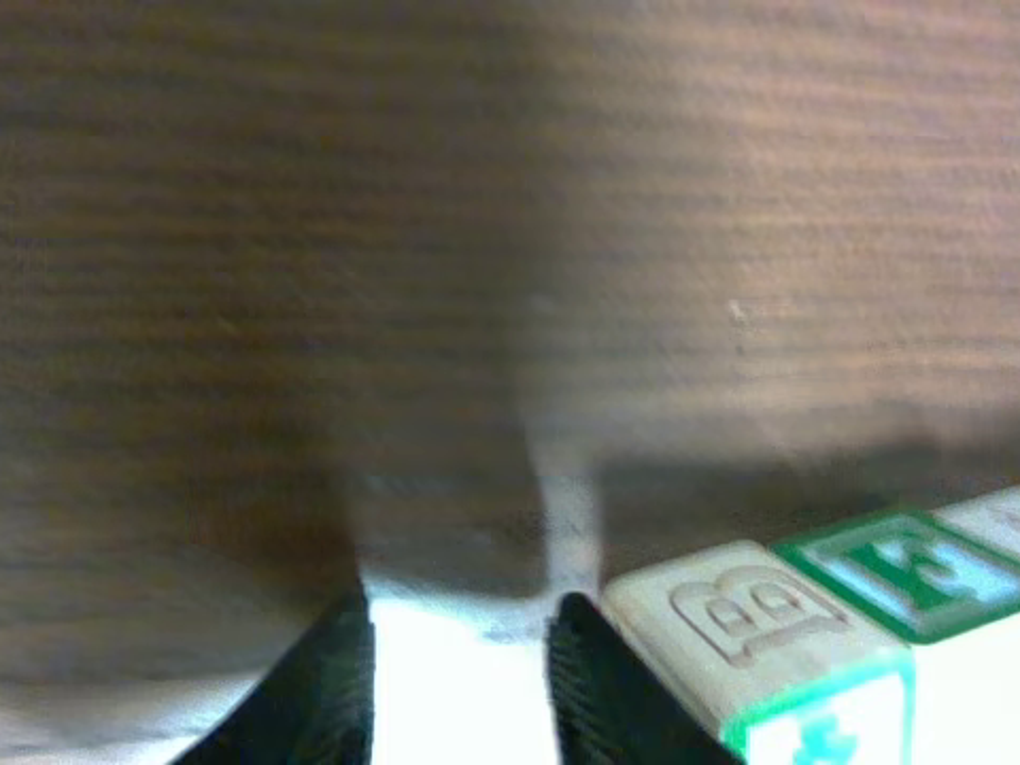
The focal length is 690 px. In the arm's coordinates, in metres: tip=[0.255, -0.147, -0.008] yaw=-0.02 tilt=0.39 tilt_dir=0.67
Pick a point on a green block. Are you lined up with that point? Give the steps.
Green block: at (931, 583)
Where the gripper would land: (442, 606)
Gap right in the image ≈ 0.063 m
Gap up in the image ≈ 0.007 m
Image right, in the arm's axes = (cos(yaw), sin(yaw)) = (cos(-0.02), sin(-0.02)) = (1.000, -0.020)
Image up, in the arm's axes = (-sin(yaw), cos(yaw)) = (0.020, 1.000)
Move = gap right × image right + gap up × image up = 0.063 × (1.000, -0.020) + 0.007 × (0.020, 1.000) = (0.063, 0.006) m
Goal = tip + move = (0.255, -0.147) + (0.063, 0.006) = (0.318, -0.141) m
Length of the move = √(0.063² + 0.006²) = 0.063 m
Lined up (within 0.02 m)? 0.063 ≥ 0.02, so no
